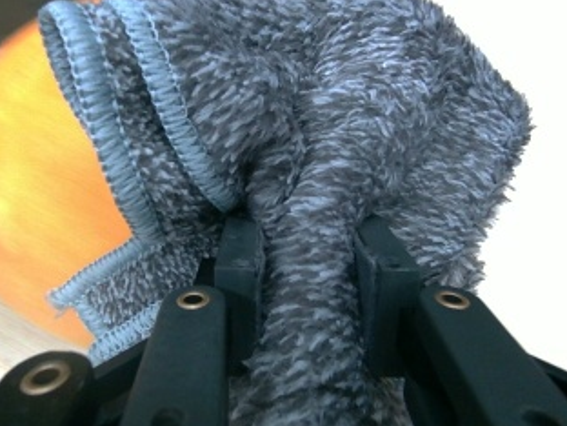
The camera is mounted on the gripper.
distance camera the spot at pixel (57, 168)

I'd say 0.084 m.

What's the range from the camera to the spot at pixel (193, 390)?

I'd estimate 0.049 m.

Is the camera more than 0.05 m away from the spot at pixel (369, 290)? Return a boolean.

True

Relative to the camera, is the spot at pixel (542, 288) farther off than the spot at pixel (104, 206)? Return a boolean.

True

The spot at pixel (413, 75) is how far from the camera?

The spot at pixel (413, 75) sits about 0.096 m away.

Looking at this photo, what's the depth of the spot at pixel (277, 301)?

0.080 m or so.

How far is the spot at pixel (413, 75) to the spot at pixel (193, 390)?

It comes to 0.084 m.

